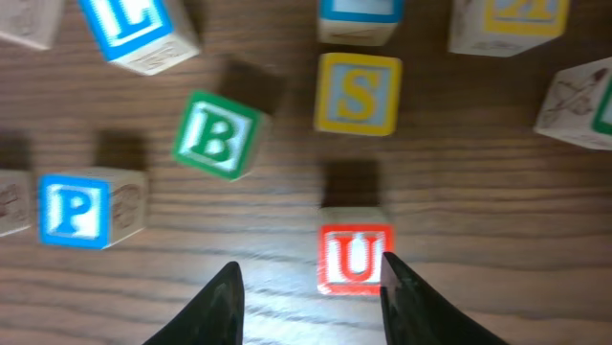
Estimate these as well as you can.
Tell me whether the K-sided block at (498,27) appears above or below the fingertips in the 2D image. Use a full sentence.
The K-sided block at (498,27) appears above the fingertips in the 2D image.

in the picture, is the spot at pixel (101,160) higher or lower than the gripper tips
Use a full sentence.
In the picture, the spot at pixel (101,160) appears higher than the gripper tips.

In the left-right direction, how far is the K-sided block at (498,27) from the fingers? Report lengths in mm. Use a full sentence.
For the fingers to line up with the K-sided block at (498,27), the hand should shift 73 millimeters to the right.

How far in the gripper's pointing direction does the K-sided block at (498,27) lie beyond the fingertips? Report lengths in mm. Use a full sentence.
The forward distance from the fingertips along the tool axis to the K-sided block at (498,27) is 57 millimeters.

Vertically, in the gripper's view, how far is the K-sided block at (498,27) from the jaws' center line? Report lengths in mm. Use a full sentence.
Measured in the wrist cam image, the K-sided block at (498,27)'s vertical distance from the end effector's aim line is 72 millimeters up.

